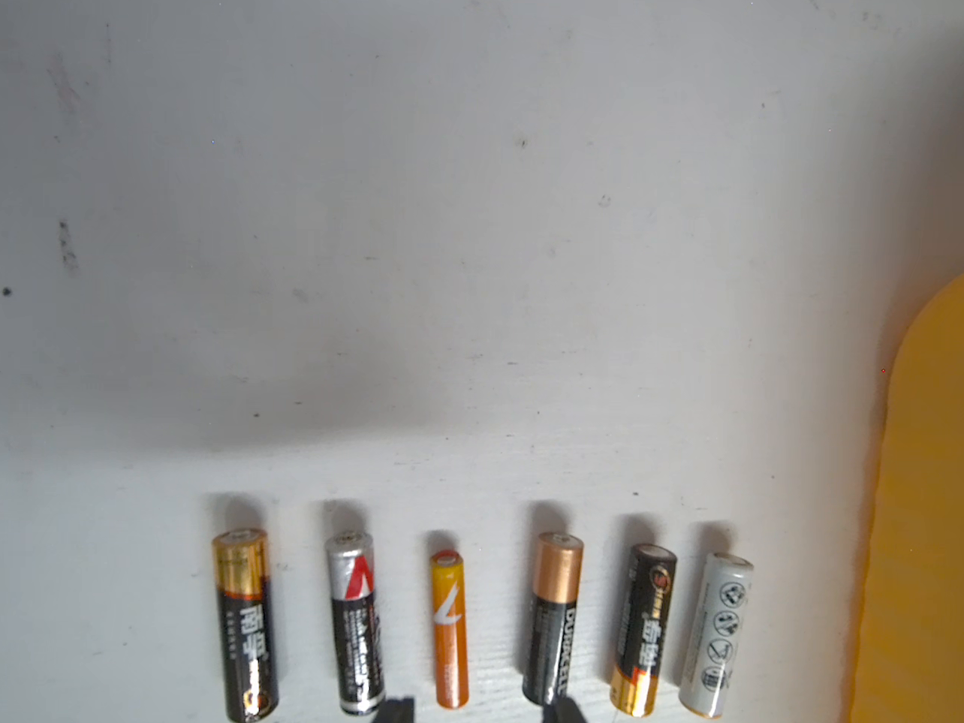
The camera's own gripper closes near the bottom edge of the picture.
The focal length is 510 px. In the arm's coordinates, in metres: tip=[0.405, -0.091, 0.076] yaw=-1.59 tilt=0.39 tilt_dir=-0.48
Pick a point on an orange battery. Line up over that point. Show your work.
Orange battery: pixel (447, 630)
Going straight down, the gripper lands at: (449, 594)
Offset right in the picture ~ -0.001 m
Offset up in the picture ~ -0.011 m
Picture right, in the arm's axes = (cos(yaw), sin(yaw)) = (cos(-1.59), sin(-1.59)) = (-0.019, -1.000)
Picture up, in the arm's axes = (-sin(yaw), cos(yaw)) = (1.000, -0.019)
Move = offset right * picture right + offset up * picture up = -0.001 * (-0.019, -1.000) + (-0.011) * (1.000, -0.019) = (-0.011, 0.001) m
New position = tip + move = (0.405, -0.091) + (-0.011, 0.001) = (0.394, -0.090) m
Length of the move = sqrt((-0.011)**2 + 0.001**2) = 0.011 m
Lined up before moving (within 0.02 m)? 0.011 < 0.02, so yes
